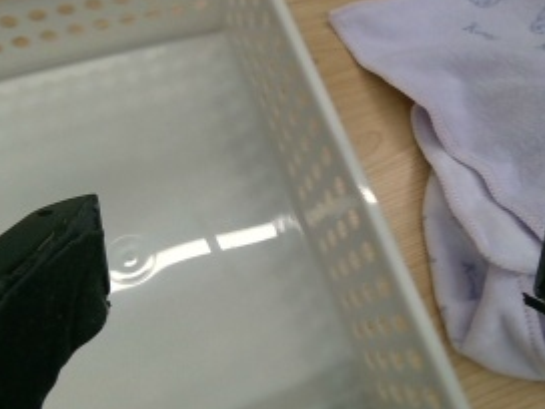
Input: The basket at (323, 163) and the cloth at (541, 93): distance? Use centimeters.
Output: 14 cm
Input: Point (399, 145) and point (529, 53): distance? Use centimeters.
Output: 9 cm
Input: Point (299, 381) and point (109, 137): distance? Use centimeters.
Output: 17 cm
Input: Point (353, 393) and point (195, 305): distance? Use centimeters.
Output: 9 cm
Input: Work out which of the basket at (323, 163) and the cloth at (541, 93) is closer to the camera.
Output: the basket
